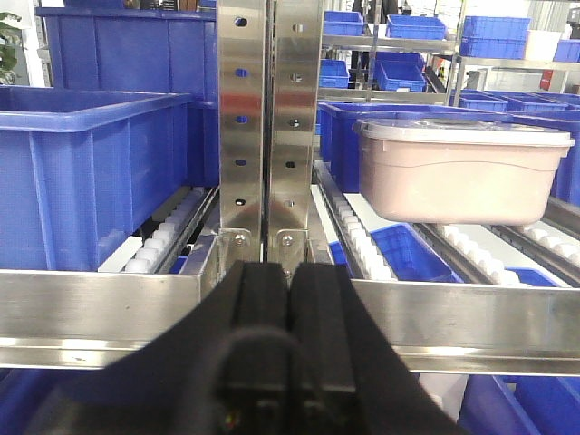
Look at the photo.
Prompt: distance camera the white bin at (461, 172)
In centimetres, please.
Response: Around 66.3 centimetres.

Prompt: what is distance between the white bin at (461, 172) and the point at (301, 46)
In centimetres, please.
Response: Around 33.5 centimetres.

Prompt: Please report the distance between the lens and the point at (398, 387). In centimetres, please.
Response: Around 7.1 centimetres.

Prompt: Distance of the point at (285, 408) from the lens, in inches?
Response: Around 2.9 inches.

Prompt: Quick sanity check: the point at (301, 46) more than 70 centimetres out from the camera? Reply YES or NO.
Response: NO.

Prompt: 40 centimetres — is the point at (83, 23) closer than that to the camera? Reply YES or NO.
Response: NO.

